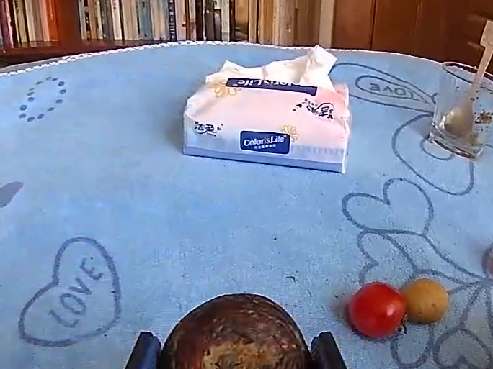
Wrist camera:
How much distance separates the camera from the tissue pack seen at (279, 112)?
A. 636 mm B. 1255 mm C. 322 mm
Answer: C. 322 mm
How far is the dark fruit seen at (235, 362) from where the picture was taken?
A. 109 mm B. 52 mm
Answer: A. 109 mm
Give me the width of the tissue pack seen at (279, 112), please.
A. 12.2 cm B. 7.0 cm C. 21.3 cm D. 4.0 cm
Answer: A. 12.2 cm
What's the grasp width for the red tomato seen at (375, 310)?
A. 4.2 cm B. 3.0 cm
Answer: B. 3.0 cm
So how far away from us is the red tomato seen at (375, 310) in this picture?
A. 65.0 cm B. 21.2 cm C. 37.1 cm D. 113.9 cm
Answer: B. 21.2 cm
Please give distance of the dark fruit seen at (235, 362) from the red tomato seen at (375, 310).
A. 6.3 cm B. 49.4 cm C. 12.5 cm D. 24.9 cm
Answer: C. 12.5 cm
